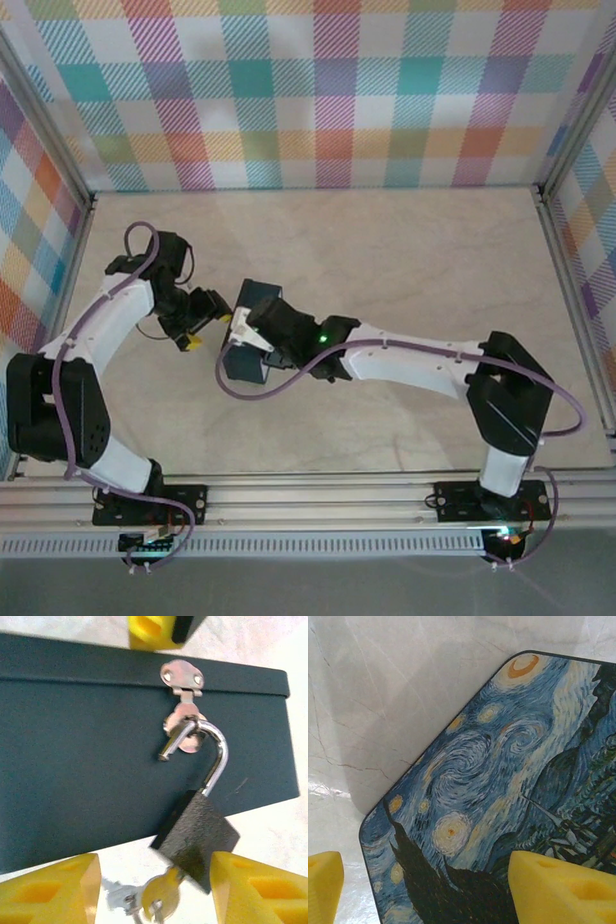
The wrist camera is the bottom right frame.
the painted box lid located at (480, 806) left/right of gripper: right
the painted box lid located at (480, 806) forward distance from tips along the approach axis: 36 mm
